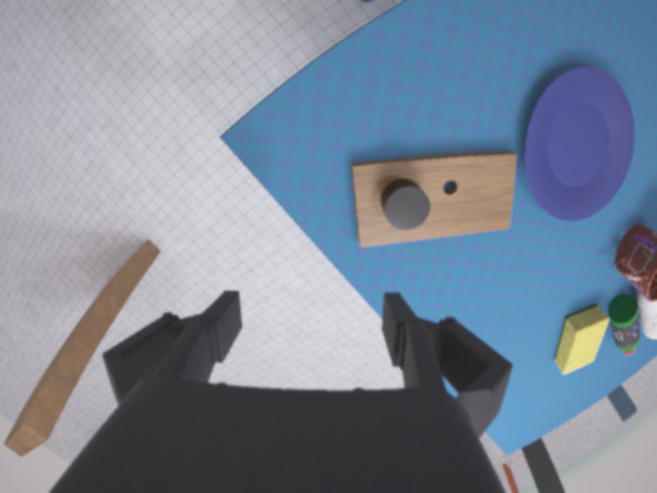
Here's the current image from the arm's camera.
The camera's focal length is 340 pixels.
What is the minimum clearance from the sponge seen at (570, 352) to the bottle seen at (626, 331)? 1.9 centimetres
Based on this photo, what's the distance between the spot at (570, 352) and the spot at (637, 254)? 18.1 centimetres
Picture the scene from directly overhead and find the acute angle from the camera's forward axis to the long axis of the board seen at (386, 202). 87°
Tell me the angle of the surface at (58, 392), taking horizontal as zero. 90°
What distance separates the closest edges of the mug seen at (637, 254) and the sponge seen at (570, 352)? 6.4 centimetres
